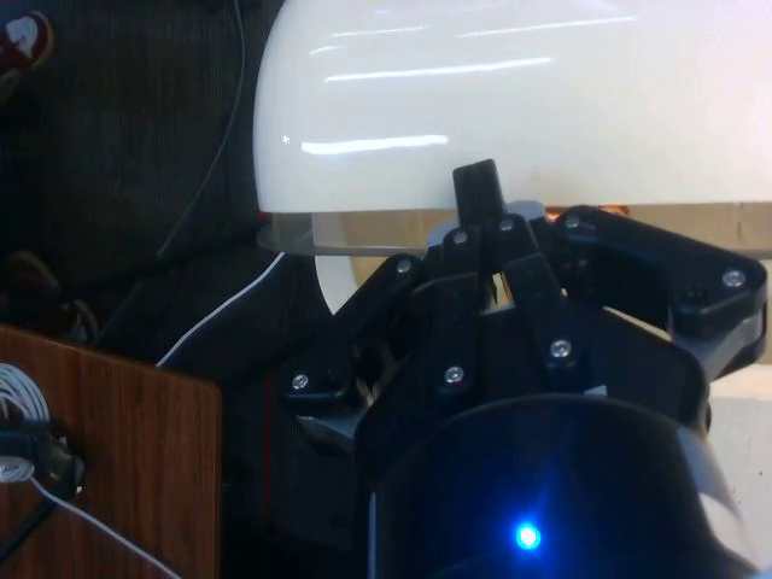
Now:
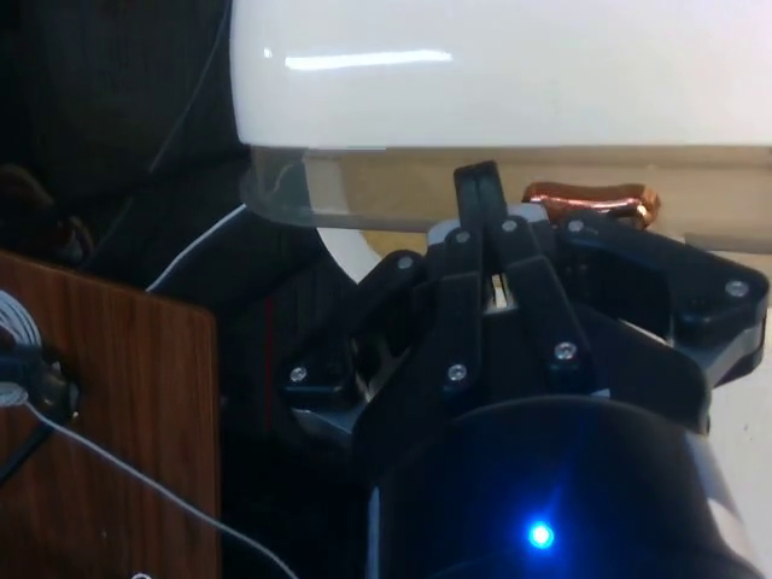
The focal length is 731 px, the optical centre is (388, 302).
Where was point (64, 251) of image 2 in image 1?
[69, 335]
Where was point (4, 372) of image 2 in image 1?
[12, 446]
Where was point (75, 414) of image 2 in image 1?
[79, 489]
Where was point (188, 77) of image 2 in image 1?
[198, 169]
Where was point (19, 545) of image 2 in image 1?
out of view
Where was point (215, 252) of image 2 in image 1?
[218, 335]
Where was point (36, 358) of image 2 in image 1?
[44, 433]
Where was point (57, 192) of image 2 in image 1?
[65, 277]
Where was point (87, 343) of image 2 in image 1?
[94, 417]
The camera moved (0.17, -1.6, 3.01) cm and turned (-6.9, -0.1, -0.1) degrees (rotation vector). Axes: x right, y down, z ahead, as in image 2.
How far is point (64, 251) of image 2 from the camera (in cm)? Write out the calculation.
Same point in image 1: (69, 335)
Lens distortion: small
Without the rotation = (69, 335) rotated by (6.9, 0.1, 0.1) degrees = (70, 246)
Disparity in x = 70 - 64 = 6 px, too small to triangulate
Depth by eye: about 179.5 cm
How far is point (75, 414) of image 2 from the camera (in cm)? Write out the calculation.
Same point in image 1: (79, 489)
Lens distortion: small
Without the rotation = (79, 489) rotated by (6.9, 0.1, 0.1) degrees = (87, 397)
Disparity in y = 397 - 414 = -17 px
Pixels from centre = 397 - 302 = 95 px
Depth = (focal length * move down - pixels from centre * move ahead) / disparity = (731 * (-1.6) - 95 * 3.01) / (-17) = (-1169.6 - 285.95) / (-17) = -1455.55 / (-17) = 85.6 cm
